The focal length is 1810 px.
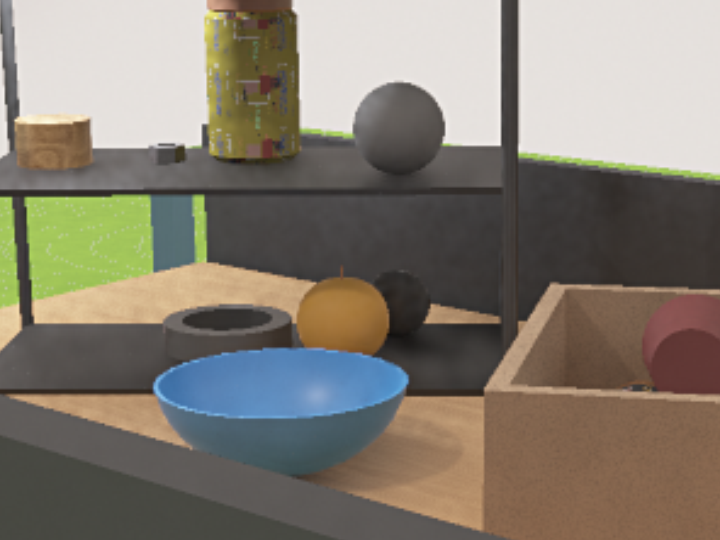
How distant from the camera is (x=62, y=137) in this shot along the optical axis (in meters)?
1.46

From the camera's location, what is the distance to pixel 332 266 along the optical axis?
1.77 metres

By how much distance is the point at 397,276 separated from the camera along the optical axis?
4.984 ft

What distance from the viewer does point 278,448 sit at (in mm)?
1156

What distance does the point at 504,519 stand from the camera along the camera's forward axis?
98.1 centimetres

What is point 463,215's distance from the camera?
165.2 centimetres

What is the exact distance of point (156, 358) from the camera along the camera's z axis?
1.48 meters

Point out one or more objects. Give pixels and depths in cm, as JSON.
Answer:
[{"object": "ball", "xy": [402, 300], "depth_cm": 150.7}, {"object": "cup", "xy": [694, 346], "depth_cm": 106.4}]
